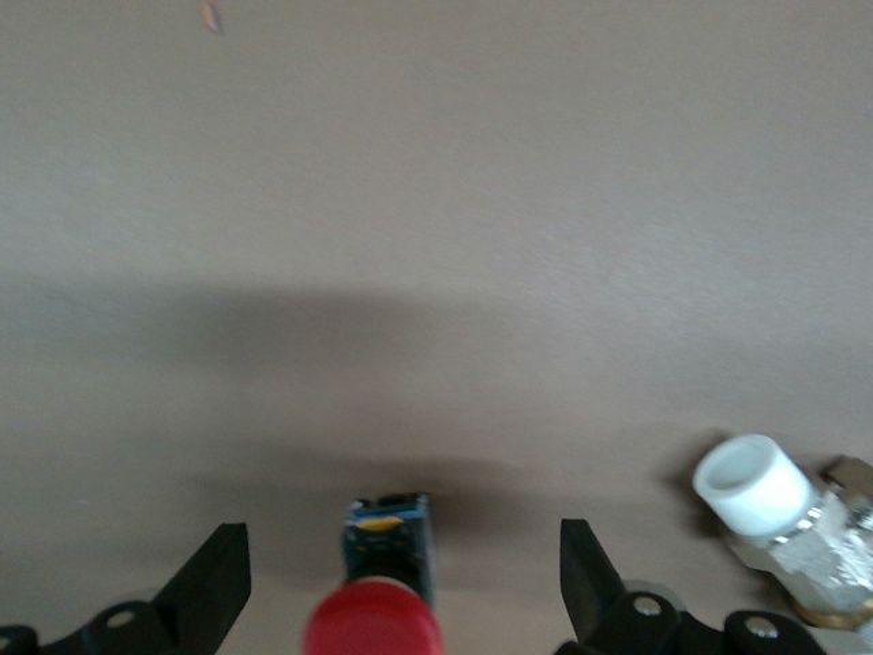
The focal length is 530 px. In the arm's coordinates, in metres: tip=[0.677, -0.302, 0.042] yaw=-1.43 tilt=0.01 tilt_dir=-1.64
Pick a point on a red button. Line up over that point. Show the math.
Red button: pixel (368, 617)
Going straight down, the gripper lands at: (415, 470)
Offset right in the picture ≈ -0.010 m
Offset up in the picture ≈ -0.013 m
Picture right, in the arm's axes = (cos(yaw), sin(yaw)) = (cos(-1.43), sin(-1.43)) = (0.140, -0.990)
Picture up, in the arm's axes = (-sin(yaw), cos(yaw)) = (0.990, 0.140)
Move = offset right × picture right + offset up × picture up = -0.010 × (0.140, -0.990) + (-0.013) × (0.990, 0.140) = (-0.014, 0.008) m
New position = tip + move = (0.677, -0.302) + (-0.014, 0.008) = (0.663, -0.294) m
Length of the move = √((-0.014)² + 0.008²) = 0.016 m
Lined up to begin with (within 0.02 m)? 0.016 < 0.02, so yes
